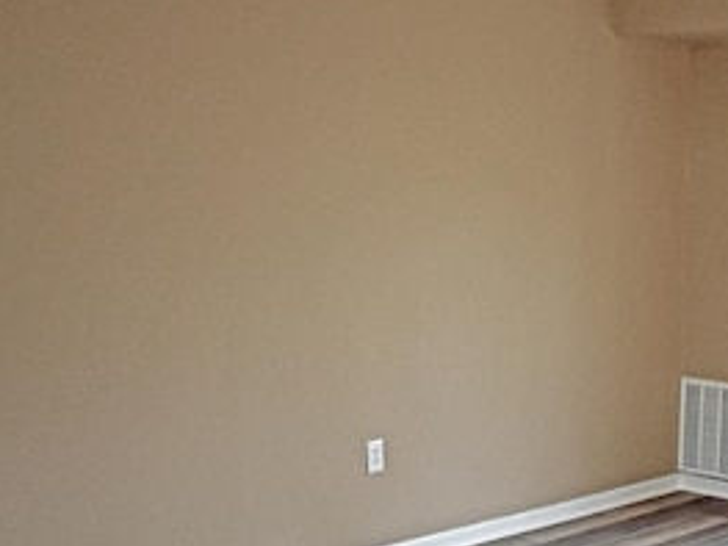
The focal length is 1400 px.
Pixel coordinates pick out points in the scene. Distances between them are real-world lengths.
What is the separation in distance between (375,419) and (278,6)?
59.5 inches

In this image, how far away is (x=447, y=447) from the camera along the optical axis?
5.40 metres

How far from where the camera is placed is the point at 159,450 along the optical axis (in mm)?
4534

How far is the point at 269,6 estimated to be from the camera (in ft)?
15.5

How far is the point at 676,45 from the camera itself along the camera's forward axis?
20.4 feet

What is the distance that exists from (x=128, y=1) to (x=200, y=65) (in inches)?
12.3

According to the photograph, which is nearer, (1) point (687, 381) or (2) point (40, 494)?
(2) point (40, 494)

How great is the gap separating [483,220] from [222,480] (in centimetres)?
151

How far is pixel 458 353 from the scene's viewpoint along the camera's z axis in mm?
5417

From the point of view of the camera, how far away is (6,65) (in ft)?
13.6

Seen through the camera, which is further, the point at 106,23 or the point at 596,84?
the point at 596,84

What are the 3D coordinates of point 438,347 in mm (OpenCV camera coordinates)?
(288, 287, 5347)

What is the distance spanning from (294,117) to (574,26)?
1.52 m

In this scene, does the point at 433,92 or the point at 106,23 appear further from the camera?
the point at 433,92

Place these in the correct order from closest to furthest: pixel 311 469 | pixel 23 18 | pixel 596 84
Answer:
pixel 23 18
pixel 311 469
pixel 596 84

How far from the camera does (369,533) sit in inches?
203

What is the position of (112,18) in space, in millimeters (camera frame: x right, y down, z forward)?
(-756, -768, 4355)

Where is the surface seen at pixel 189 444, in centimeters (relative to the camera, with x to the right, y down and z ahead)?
(-57, 56, 461)

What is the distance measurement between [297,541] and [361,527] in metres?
0.30

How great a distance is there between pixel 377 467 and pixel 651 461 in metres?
1.70

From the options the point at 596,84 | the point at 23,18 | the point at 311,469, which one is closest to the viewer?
the point at 23,18

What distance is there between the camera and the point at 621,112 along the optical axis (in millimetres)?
6006

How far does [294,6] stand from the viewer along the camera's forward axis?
4.80 m
